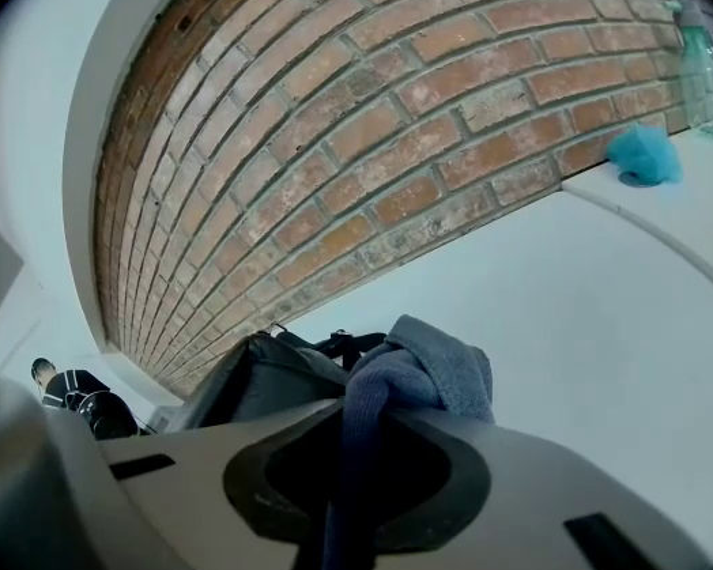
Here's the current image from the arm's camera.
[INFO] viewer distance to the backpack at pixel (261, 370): 0.130 metres.
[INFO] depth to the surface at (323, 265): 0.397 metres.
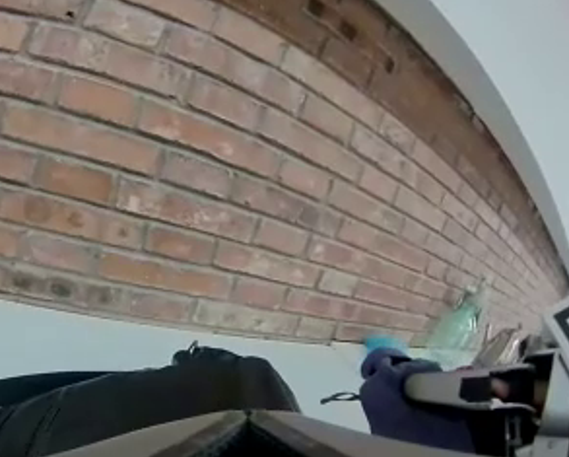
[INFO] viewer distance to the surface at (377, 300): 0.745 metres.
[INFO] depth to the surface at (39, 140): 0.324 metres.
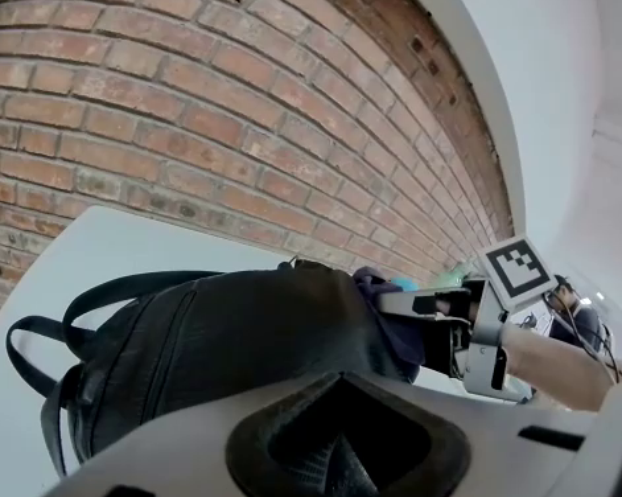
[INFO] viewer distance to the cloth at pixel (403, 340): 0.191 metres.
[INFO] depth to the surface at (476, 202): 0.709 metres.
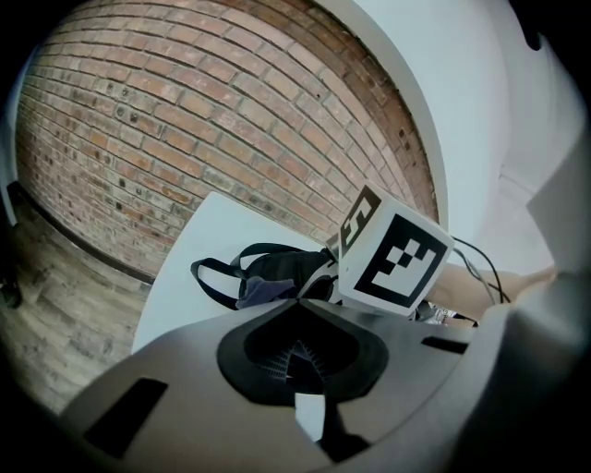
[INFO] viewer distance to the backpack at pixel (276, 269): 0.276 metres.
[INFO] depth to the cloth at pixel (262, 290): 0.184 metres.
